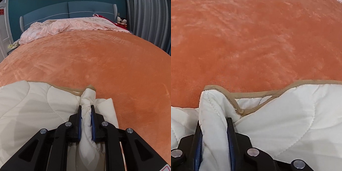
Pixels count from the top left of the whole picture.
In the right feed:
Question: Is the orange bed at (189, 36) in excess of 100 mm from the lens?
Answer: Yes.

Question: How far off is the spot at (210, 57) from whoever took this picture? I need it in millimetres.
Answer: Approximately 172 mm.

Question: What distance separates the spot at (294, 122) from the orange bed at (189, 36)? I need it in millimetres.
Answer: Approximately 171 mm.

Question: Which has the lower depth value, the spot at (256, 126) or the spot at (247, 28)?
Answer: The spot at (256, 126).

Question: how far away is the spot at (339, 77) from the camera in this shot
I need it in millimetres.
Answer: Approximately 235 mm.

